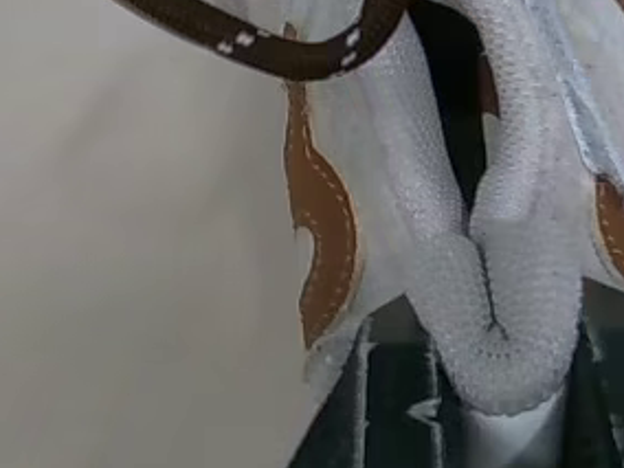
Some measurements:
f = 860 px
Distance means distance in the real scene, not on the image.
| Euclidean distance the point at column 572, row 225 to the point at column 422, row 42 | 3.1 cm. |
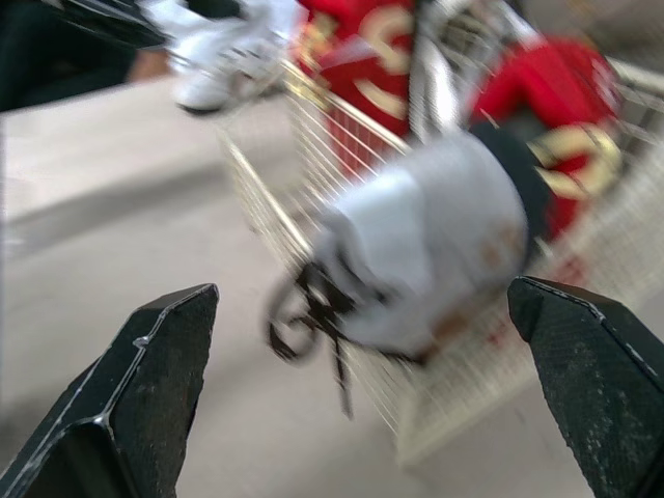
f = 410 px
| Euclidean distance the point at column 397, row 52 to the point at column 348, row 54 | 2.8 cm. |
